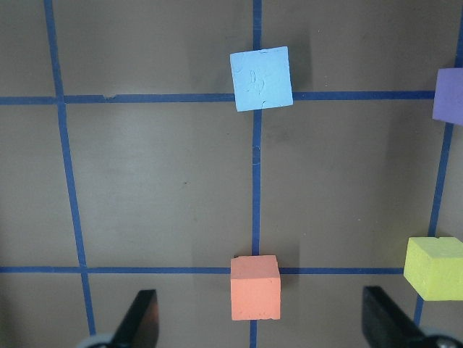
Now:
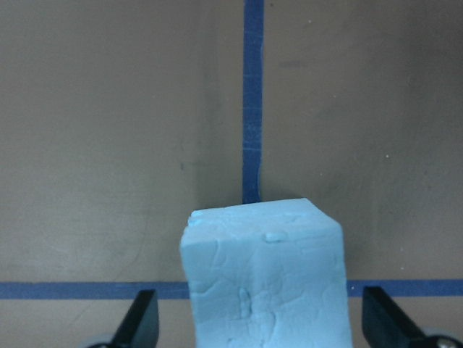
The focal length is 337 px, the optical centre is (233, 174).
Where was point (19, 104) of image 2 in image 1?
[154, 10]
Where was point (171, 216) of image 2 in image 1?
[221, 62]
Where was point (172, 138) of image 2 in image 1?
[221, 25]
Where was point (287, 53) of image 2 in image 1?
out of view
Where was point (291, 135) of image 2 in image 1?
[275, 22]
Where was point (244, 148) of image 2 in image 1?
[254, 29]
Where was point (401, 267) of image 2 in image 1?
[326, 86]
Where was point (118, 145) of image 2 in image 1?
[197, 28]
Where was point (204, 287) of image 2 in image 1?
[238, 70]
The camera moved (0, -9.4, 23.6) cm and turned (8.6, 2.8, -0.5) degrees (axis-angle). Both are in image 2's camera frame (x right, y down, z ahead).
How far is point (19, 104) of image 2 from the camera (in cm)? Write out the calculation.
In image 1: (154, 10)
Lens distortion: small
Corrected for the turn = (154, 10) rotated by (-8.6, -2.8, 0.5) degrees = (143, 66)
Shift in x = 143 − 19 = 124 px
Pixels from centre = 143 − 233 = -90 px
Depth = (focal length × move right − pixels from centre × move ahead) ÷ shift = (337 × 0 − (-90) × 23.6) ÷ 124 = (0 − (-2124)) ÷ 124 = 2124 ÷ 124 = 17.1 cm
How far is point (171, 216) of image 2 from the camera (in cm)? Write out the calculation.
In image 1: (221, 62)
Lens distortion: small
Corrected for the turn = (221, 62) rotated by (-8.6, -2.8, 0.5) degrees = (206, 115)
Shift in y = 115 − 216 = -101 px
Pixels from centre = 115 − 174 = -59 px
Depth = (focal length × move down − pixels from centre × move ahead) ÷ shift = (337 × (-9.4) − (-59) × 23.6) ÷ (-101) = (-3167.8 − (-1392.4)) ÷ (-101) = -1775.4 ÷ (-101) = 17.6 cm
